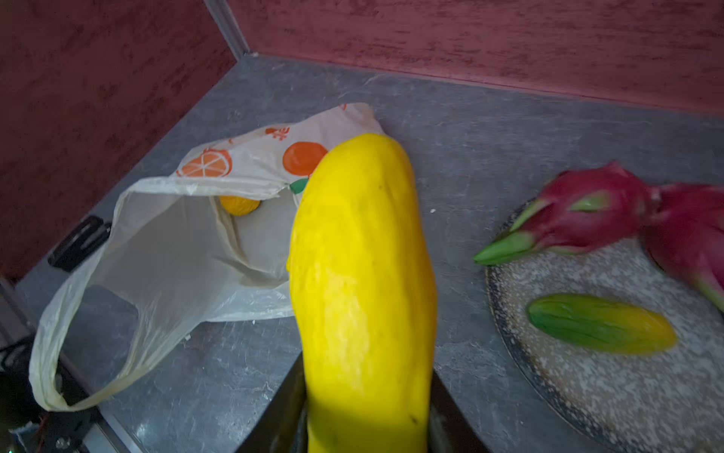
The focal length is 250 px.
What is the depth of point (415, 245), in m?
0.077
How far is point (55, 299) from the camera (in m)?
0.238
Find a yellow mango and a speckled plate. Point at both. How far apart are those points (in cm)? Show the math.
Yellow mango: pixel (363, 291), depth ≈ 7.0 cm
Speckled plate: pixel (642, 403), depth ≈ 24.1 cm
Difference across the image ≈ 30.5 cm
Depth difference = 24.1 − 7.0 = 17.1 cm
Distance = √(difference across the image² + depth difference²) = √(30.5² + 17.1²) = 35.0 cm
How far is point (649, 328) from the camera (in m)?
0.229
